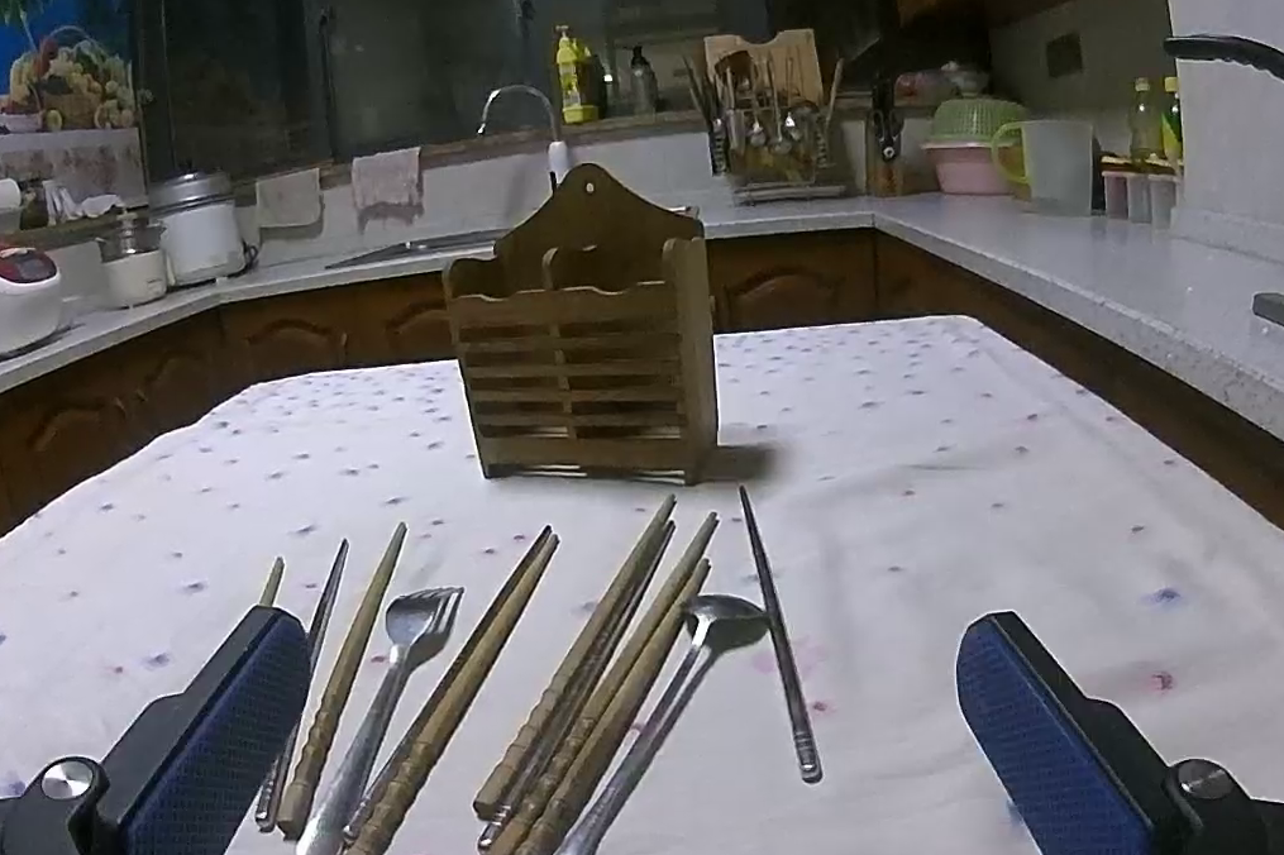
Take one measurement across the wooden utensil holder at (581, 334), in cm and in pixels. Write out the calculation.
Actual span ≈ 18.8 cm
Edges: (569, 176), (590, 472)
Span in pixels = √((590 − 569)² + (472 − 176)²) = 297 px
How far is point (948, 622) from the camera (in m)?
0.27
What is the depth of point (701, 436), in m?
0.46
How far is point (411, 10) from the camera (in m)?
2.08
